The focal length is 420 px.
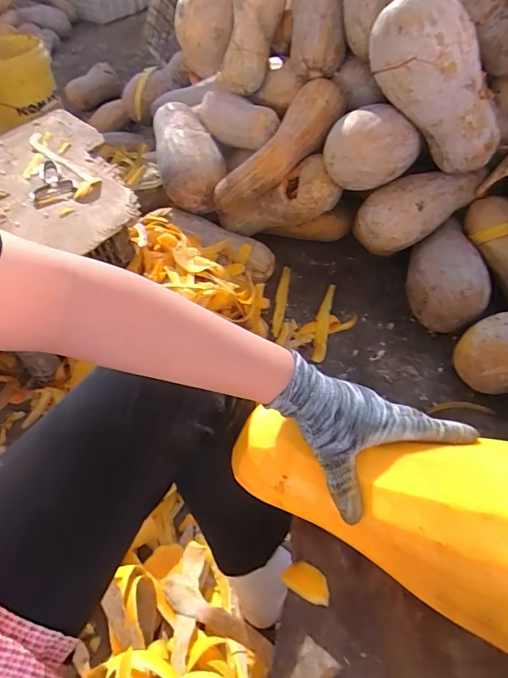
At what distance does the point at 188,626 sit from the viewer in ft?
1.97

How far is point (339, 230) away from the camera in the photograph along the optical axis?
1.13m

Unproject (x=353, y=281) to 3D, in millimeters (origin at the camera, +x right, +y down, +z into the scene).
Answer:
(258, -149, 1083)

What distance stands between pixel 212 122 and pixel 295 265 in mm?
426

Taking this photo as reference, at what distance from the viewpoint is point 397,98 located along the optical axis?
81.9 cm

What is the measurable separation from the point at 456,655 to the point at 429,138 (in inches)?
34.74

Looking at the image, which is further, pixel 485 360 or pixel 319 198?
pixel 319 198

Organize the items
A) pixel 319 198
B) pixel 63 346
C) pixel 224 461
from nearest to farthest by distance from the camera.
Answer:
pixel 63 346 → pixel 224 461 → pixel 319 198

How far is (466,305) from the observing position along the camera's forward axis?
2.744 feet

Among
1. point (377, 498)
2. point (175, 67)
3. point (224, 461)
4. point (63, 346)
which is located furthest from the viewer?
point (175, 67)

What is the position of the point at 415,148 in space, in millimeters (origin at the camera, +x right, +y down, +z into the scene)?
(347, -408, 896)

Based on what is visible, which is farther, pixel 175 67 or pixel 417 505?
pixel 175 67

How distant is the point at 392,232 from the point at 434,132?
21.2 cm

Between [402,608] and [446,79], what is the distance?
841 mm

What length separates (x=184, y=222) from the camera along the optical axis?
3.446ft

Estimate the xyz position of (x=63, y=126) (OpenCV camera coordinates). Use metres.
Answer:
(-0.469, -0.522, 1.027)

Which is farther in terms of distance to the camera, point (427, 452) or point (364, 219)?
point (364, 219)

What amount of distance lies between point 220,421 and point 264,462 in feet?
0.21

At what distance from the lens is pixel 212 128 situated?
1.08 m

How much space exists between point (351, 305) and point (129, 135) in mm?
929

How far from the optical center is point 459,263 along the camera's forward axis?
33.15 inches

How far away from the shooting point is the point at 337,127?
845mm

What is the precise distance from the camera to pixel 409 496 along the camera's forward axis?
0.34 m
